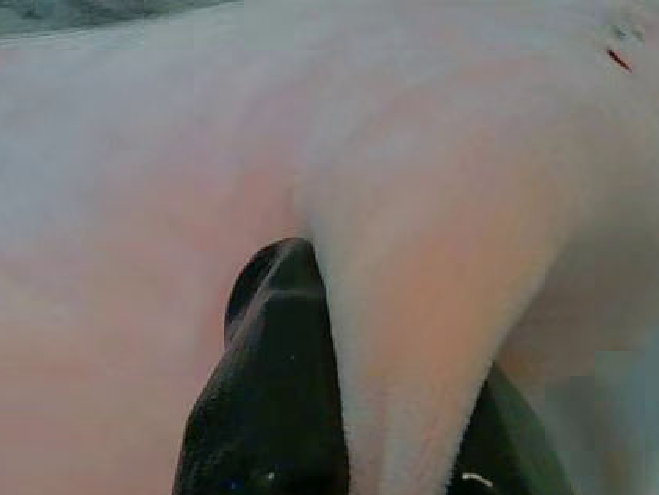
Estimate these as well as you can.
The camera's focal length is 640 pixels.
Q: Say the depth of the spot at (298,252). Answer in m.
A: Approx. 0.073 m
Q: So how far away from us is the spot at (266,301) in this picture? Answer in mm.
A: Approx. 68 mm
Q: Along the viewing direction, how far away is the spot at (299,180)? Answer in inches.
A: Approx. 4.0 in
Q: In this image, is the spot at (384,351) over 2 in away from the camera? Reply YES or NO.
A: YES
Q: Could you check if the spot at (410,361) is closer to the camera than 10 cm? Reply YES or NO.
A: YES
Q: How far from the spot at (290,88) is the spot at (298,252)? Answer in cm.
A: Approx. 6.1 cm
